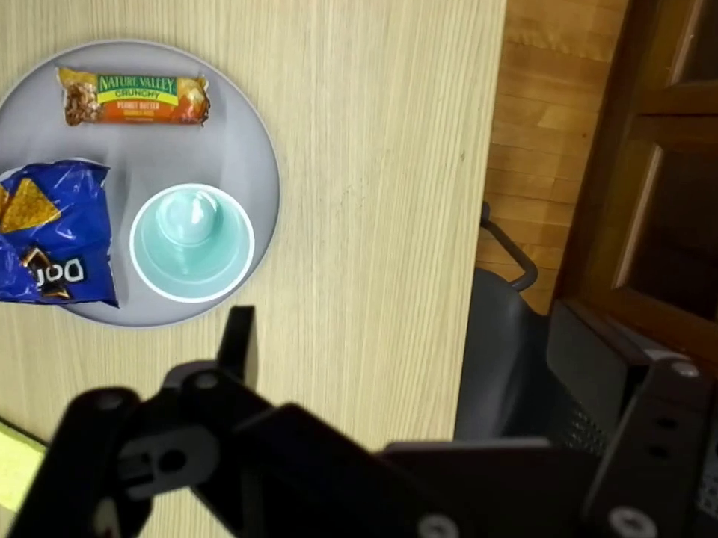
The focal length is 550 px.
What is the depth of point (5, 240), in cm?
43.5
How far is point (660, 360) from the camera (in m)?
0.116
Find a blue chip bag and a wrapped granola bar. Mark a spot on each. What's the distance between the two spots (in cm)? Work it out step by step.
Blue chip bag: pixel (57, 232), depth ≈ 46.0 cm
Wrapped granola bar: pixel (136, 96), depth ≈ 46.4 cm
Difference in the image plane ≈ 13.3 cm
Depth difference = 46.4 − 46.0 = 0.4 cm
Total distance = √(difference in the image plane² + depth difference²) = √(13.3² + 0.4²) = 13.3 cm
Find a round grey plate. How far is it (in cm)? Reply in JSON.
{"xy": [237, 141], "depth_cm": 51.3}
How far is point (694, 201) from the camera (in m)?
1.091
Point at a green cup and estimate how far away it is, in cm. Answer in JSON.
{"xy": [192, 255], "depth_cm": 51.6}
